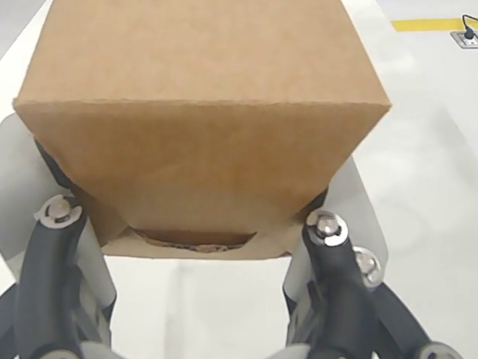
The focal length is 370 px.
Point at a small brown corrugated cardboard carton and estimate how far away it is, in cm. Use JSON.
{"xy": [203, 84], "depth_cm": 7.4}
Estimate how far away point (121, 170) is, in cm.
8.8
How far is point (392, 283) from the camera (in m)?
0.285
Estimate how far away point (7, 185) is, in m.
0.093
